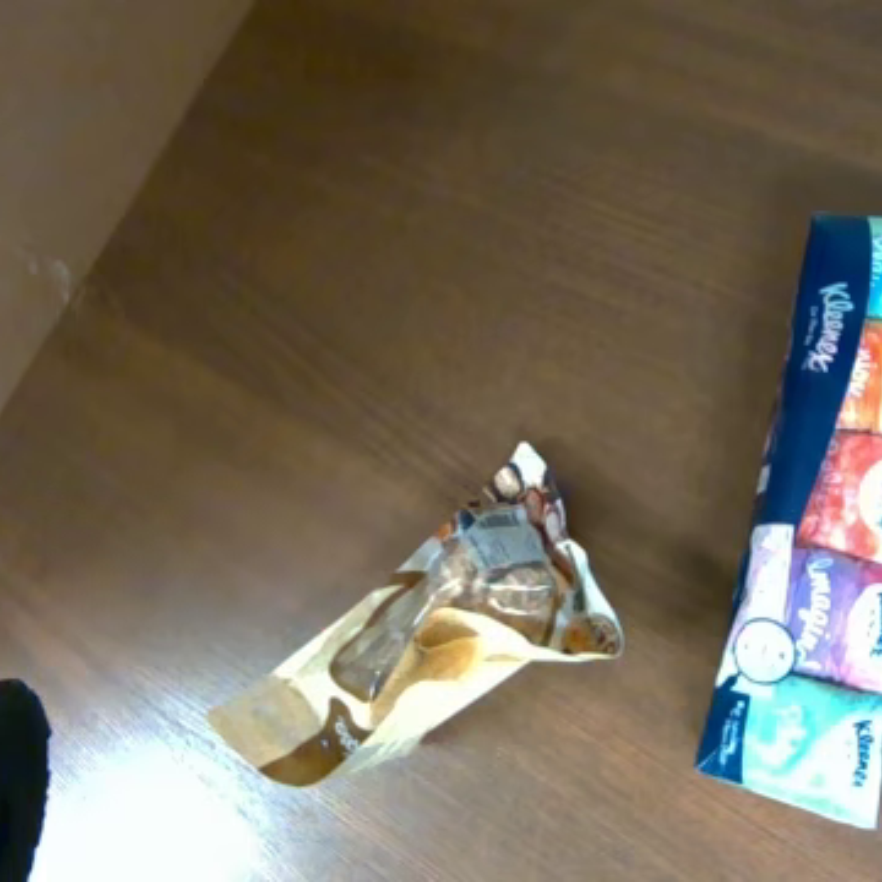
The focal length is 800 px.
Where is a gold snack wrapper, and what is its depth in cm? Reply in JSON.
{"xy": [493, 603], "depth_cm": 38.3}
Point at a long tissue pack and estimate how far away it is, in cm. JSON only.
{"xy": [792, 746], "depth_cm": 32.4}
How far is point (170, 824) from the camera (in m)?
0.458
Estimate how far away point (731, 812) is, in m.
0.379
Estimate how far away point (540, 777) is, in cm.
40.7
